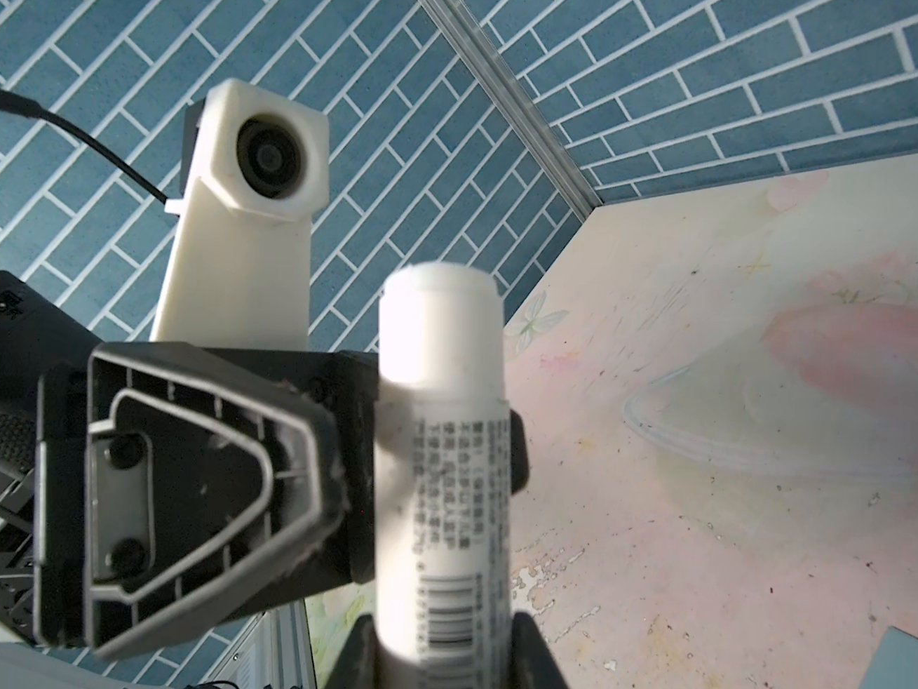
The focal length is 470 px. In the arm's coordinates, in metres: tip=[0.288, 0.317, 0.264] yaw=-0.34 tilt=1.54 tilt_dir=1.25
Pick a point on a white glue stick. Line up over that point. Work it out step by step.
White glue stick: at (438, 538)
Spot straight below the gripper: (433, 638)
Gap right in the picture ≈ 0.026 m
Gap up in the picture ≈ -0.010 m (measured parallel to the ground, though from here the point appears above the landing spot)
Picture right, in the arm's axes = (cos(yaw), sin(yaw)) = (cos(-0.34), sin(-0.34)) = (0.943, -0.333)
Picture up, in the arm's axes = (-sin(yaw), cos(yaw)) = (0.333, 0.943)
Move = gap right × picture right + gap up × picture up = 0.026 × (0.943, -0.333) + (-0.010) × (0.333, 0.943) = (0.021, -0.018) m
Target = tip + move = (0.288, 0.317) + (0.021, -0.018) = (0.309, 0.299) m
Length of the move = √(0.021² + (-0.018)²) = 0.028 m
Lined up to begin with (within 0.02 m)? 0.028 ≥ 0.02, so no
